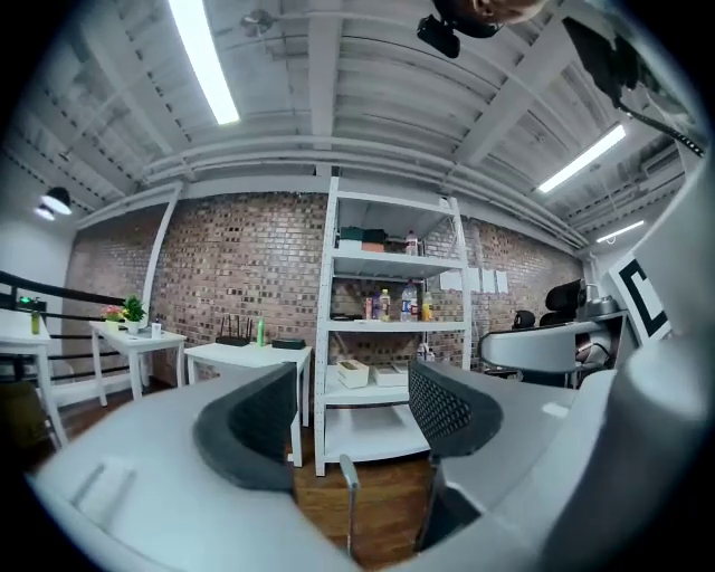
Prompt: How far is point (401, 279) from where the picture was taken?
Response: 1.63 m.

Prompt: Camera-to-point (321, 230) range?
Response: 1.64 m.

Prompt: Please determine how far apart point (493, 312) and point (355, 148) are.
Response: 2.57 m.

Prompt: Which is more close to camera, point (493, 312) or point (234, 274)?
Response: Point (234, 274).

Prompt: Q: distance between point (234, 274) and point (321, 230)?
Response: 0.97 m.

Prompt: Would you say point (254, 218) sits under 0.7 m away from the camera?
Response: No.

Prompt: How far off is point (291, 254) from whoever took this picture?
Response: 1.55 m.

